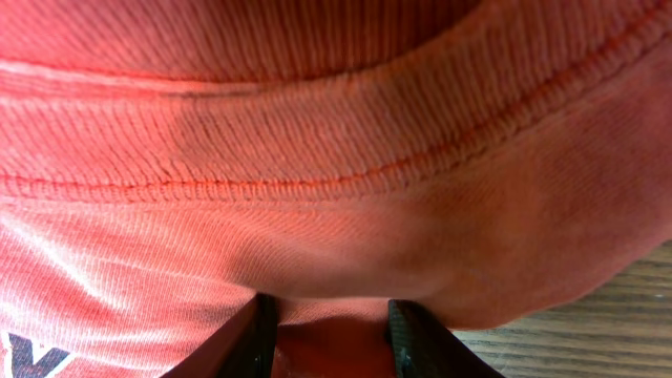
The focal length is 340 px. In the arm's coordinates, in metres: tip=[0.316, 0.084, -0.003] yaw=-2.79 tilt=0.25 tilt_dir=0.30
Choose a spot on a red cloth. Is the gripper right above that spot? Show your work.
Red cloth: at (339, 155)
Where the gripper would land: (332, 312)
Gap right in the image: about 0.005 m
Gap up in the image: about 0.050 m
Image right, in the arm's axes = (cos(yaw), sin(yaw)) = (cos(-2.79), sin(-2.79)) = (-0.939, -0.344)
Image up, in the arm's axes = (-sin(yaw), cos(yaw)) = (0.344, -0.939)
Move = gap right * image right + gap up * image up = 0.005 * (-0.939, -0.344) + 0.050 * (0.344, -0.939) = (0.013, -0.049) m
Goal = tip + move = (0.316, 0.084) + (0.013, -0.049) = (0.329, 0.035) m
Length of the move = sqrt(0.013^2 + (-0.049)^2) = 0.051 m
Lined up (within 0.02 m)? 0.051 >= 0.02, so no
